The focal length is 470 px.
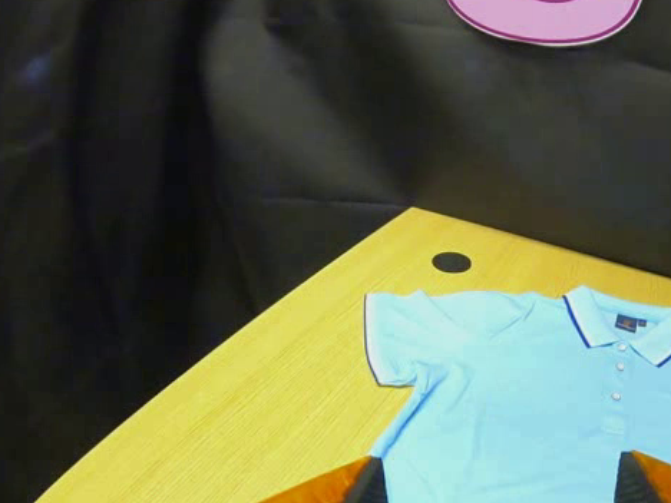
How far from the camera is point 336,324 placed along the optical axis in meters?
0.49

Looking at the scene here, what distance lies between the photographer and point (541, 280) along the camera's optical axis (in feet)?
1.75

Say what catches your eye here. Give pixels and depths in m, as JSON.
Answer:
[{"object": "wooden table", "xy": [265, 423], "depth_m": 0.380}, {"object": "light blue polo shirt", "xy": [567, 466], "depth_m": 0.296}]

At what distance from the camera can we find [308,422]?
379 mm

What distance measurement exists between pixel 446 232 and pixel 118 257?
1.868 ft

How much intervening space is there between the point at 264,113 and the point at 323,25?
0.627ft

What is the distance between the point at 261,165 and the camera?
2.627 ft

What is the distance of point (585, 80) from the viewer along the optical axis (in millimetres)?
479

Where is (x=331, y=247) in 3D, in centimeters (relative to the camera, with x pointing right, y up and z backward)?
(-0.7, 0.8, -80.9)

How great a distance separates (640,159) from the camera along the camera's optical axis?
0.48 meters

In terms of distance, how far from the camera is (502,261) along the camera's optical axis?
22.68 inches

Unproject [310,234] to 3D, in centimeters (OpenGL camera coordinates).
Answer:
(-4.6, 3.4, -81.6)

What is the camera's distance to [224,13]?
0.70 meters

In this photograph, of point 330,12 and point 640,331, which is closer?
point 640,331

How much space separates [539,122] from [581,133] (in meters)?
0.06

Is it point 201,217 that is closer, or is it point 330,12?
point 330,12

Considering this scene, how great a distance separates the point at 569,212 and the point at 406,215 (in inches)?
9.90

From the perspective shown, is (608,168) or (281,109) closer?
(608,168)
